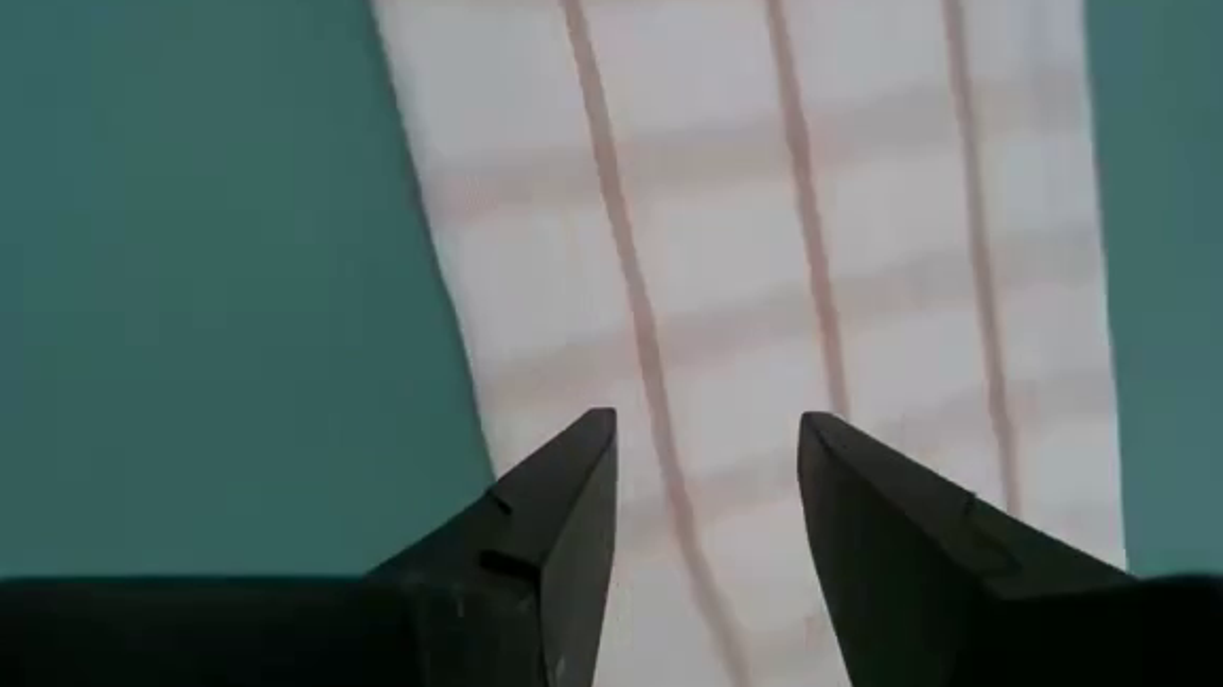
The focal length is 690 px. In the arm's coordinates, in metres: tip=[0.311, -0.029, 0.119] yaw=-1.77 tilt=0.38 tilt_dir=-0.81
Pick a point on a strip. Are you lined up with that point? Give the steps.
Strip: pixel (706, 594)
Where the gripper would land: (595, 363)
Error right in the image ≈ 0.042 m
Error up in the image ≈ -0.085 m
Image right, in the arm's axes = (cos(yaw), sin(yaw)) = (cos(-1.77), sin(-1.77)) = (-0.198, -0.980)
Image up, in the arm's axes = (-sin(yaw), cos(yaw)) = (0.980, -0.198)
Move = error right · image right + error up · image up = 0.042 · (-0.198, -0.980) + (-0.085) · (0.980, -0.198) = (-0.092, -0.024) m
Goal = tip + move = (0.311, -0.029) + (-0.092, -0.024) = (0.219, -0.053) m
Distance to move = √((-0.092)² + (-0.024)²) = 0.095 m
Lined up (within 0.02 m)? 0.095 ≥ 0.02, so no
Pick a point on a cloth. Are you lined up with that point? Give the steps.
Cloth: pixel (749, 130)
Where the gripper would land: (595, 363)
Error right in the image ≈ 0.049 m
Error up in the image ≈ 0.076 m
Image right, in the arm's axes = (cos(yaw), sin(yaw)) = (cos(-1.77), sin(-1.77)) = (-0.198, -0.980)
Image up, in the arm's axes = (-sin(yaw), cos(yaw)) = (0.980, -0.198)
Move = error right · image right + error up · image up = 0.049 · (-0.198, -0.980) + 0.076 · (0.980, -0.198) = (0.065, -0.063) m
Goal = tip + move = (0.311, -0.029) + (0.065, -0.063) = (0.376, -0.092) m
Distance to move = √(0.065² + (-0.063)²) = 0.091 m
Lined up (within 0.02 m)? 0.091 ≥ 0.02, so no
